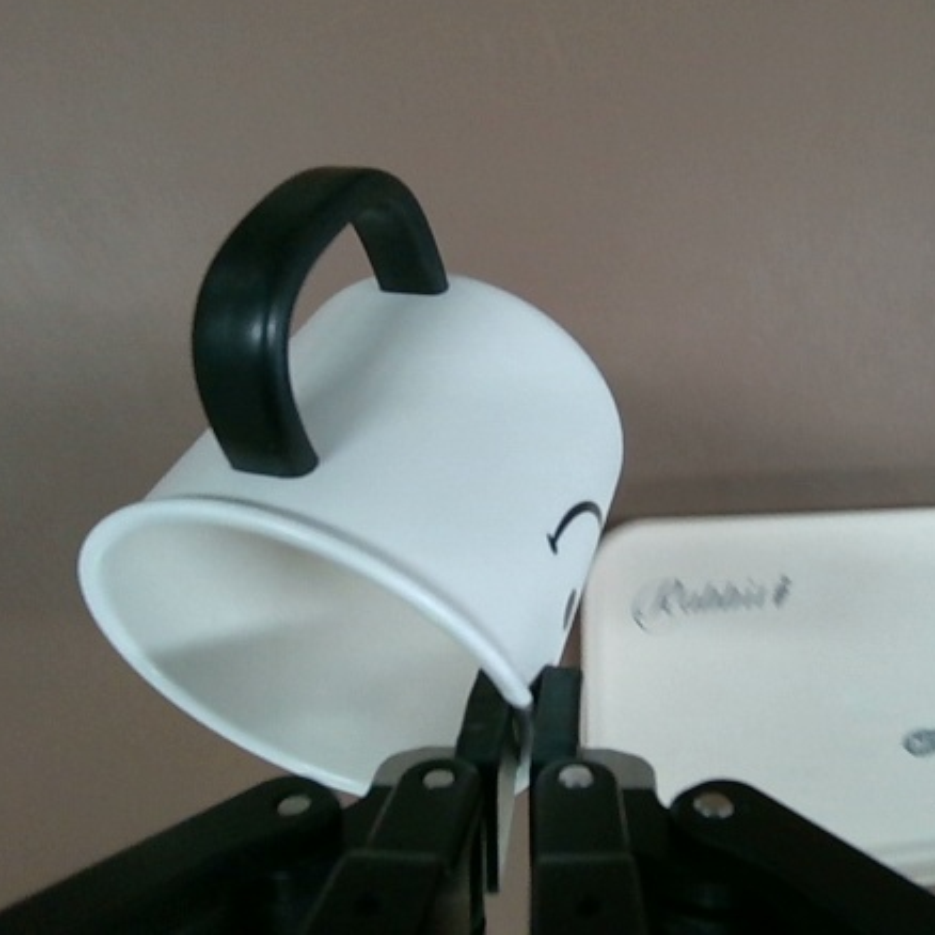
### how long is the cup
In centimetres, please. No need to be exact. Use a full sentence.
Physically, the cup is about 11 centimetres in length.

### Would a ruler show the cup as wider than 20 centimetres? Reply YES or NO.
NO

